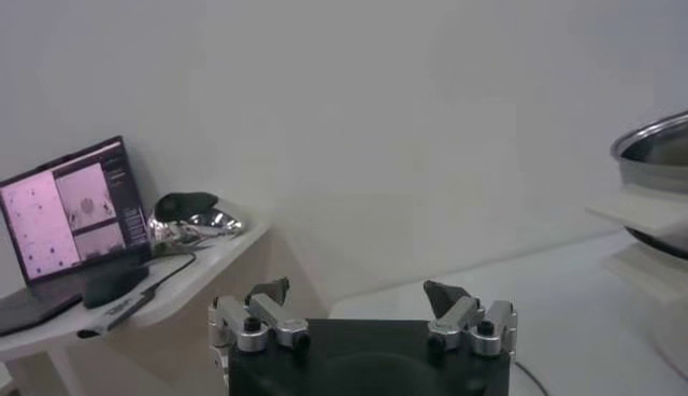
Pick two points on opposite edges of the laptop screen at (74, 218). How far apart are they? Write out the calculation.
Physical size ≈ 23.1 cm
Edge pixels: (56, 160), (88, 260)
Apparent size = √((88 - 56)² + (260 - 160)²) = 105 px
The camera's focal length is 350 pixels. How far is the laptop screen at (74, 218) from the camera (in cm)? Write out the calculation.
Depth = focal length × physical size / apparent size = 350 × 23.1 / 105 = 77.0 cm
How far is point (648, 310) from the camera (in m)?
0.428
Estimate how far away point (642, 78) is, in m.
0.566
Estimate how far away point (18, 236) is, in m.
0.815
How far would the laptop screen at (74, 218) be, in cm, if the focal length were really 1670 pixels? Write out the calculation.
Depth = focal length × physical size / apparent size = 1670 × 23.1 / 105 = 367.4 cm
